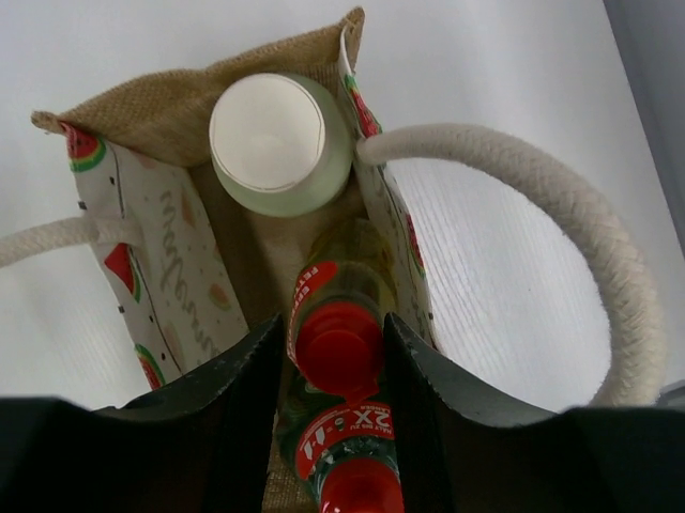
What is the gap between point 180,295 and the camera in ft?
0.78

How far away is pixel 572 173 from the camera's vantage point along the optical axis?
0.08 metres

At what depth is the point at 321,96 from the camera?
18.0 centimetres

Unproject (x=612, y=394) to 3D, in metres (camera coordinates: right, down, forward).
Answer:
(0.056, 0.028, 0.085)

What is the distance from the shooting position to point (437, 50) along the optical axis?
0.32m

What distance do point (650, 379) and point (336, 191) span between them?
154 millimetres

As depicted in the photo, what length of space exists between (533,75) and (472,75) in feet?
0.16

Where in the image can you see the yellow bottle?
(359, 262)

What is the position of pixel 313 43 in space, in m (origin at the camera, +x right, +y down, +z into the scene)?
(-0.012, -0.087, 0.167)

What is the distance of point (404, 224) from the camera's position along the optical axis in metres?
0.18

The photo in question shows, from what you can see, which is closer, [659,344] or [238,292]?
[659,344]

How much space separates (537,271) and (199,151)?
0.879 feet

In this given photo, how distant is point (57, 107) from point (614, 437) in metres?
0.39

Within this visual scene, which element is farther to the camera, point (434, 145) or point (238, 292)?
point (238, 292)

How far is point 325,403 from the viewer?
0.609ft

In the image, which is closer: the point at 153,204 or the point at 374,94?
the point at 153,204

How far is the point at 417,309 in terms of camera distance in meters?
0.20

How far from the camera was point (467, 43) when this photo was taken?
0.32 meters
